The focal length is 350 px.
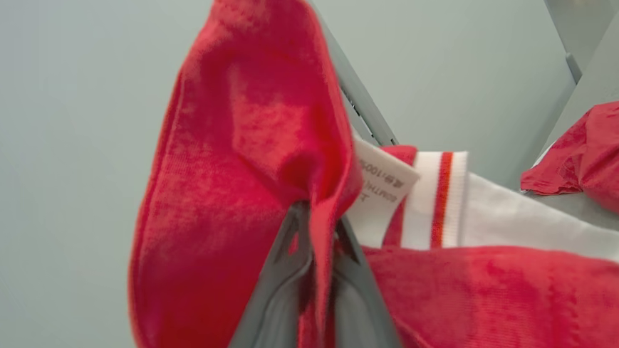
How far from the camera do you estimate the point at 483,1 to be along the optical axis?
107.2cm

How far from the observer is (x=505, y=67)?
3.598 ft

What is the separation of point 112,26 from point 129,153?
0.183m

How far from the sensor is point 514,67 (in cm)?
112.6

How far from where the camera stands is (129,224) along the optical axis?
500mm

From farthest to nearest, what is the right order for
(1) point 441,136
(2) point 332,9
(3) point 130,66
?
(1) point 441,136
(2) point 332,9
(3) point 130,66

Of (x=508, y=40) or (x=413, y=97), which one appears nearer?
(x=413, y=97)

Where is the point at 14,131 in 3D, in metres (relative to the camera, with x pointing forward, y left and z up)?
(0.440, 0.381, 0.057)

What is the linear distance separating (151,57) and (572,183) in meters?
0.673

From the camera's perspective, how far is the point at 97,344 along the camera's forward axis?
1.545 feet

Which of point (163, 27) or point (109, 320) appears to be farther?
point (163, 27)

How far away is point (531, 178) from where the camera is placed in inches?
23.51

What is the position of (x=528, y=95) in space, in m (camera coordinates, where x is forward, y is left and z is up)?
(1.150, -0.716, 0.255)

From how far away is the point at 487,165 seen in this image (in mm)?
997

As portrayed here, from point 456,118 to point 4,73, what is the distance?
93.9cm

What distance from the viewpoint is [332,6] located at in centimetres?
76.8

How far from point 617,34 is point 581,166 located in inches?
24.19
